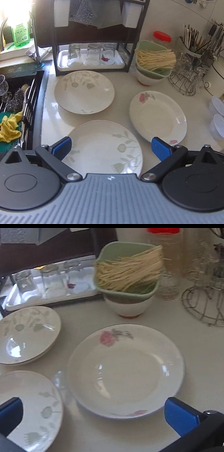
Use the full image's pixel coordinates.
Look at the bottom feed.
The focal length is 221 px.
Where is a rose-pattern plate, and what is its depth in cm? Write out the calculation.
Position in the image: (126, 371)
Edge pixels: (65, 372), (185, 372)
Size in the image = 185 - 65 = 120 px
Physical size ≈ 20.4 cm
Depth = focal length × physical size / size in the image = 221 × 20.4 / 120 = 37.6 cm
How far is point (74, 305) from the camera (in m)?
0.568
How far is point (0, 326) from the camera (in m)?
0.514
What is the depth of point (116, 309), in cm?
46.6
